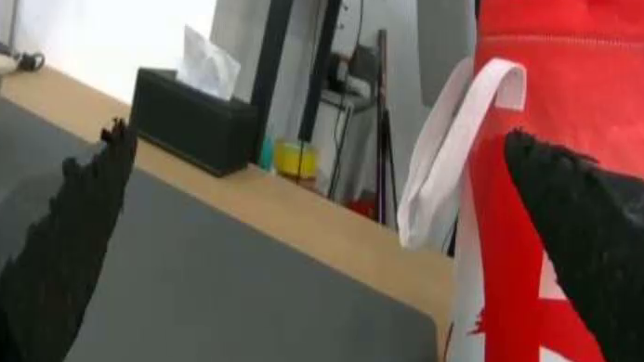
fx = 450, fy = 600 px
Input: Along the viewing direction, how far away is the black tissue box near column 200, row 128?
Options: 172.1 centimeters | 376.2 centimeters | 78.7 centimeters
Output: 78.7 centimeters
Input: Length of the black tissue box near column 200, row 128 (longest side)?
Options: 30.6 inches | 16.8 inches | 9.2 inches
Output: 9.2 inches
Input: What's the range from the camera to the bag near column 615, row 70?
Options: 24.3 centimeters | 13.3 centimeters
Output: 24.3 centimeters
